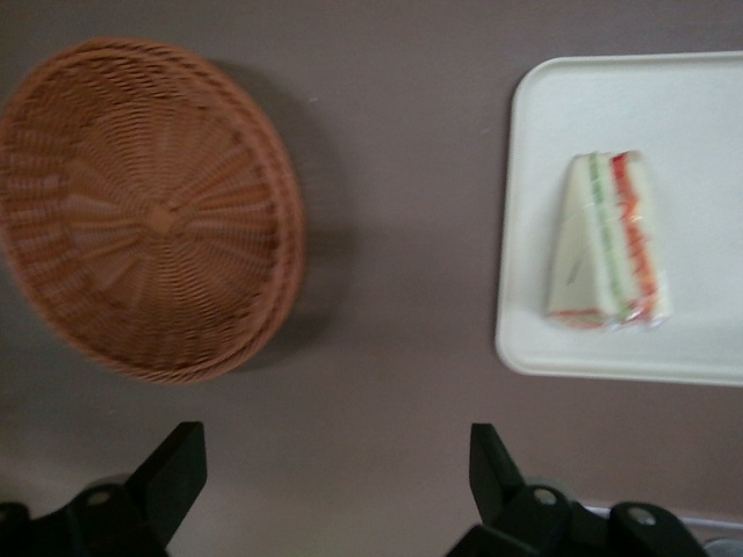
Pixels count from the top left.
Operator: I need to line up with the tray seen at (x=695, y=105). How far sideways?
Robot: Right 26.1 cm
Operator: how far are the fingertips from the basket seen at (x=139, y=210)?
Robot: Approx. 35.6 cm
Operator: The sandwich sideways from the fingers: how far?
Robot: Right 18.7 cm
Operator: Depth to the sandwich, please.
Robot: Approx. 34.1 cm
